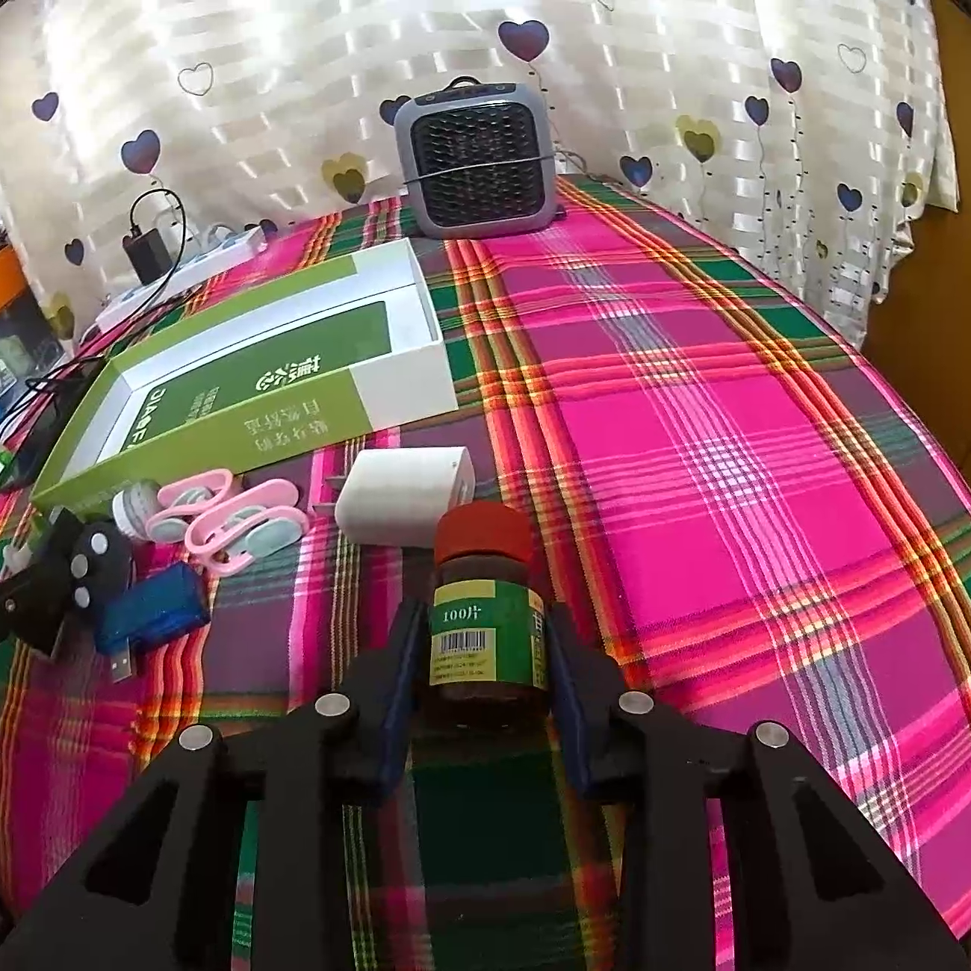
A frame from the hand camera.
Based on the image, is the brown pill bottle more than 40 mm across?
No.
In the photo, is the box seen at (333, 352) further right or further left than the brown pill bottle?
Left.
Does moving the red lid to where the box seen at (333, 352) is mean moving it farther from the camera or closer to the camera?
Farther.
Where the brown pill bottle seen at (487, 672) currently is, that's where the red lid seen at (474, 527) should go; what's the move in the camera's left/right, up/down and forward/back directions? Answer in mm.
3 mm right, 29 mm down and 27 mm back.
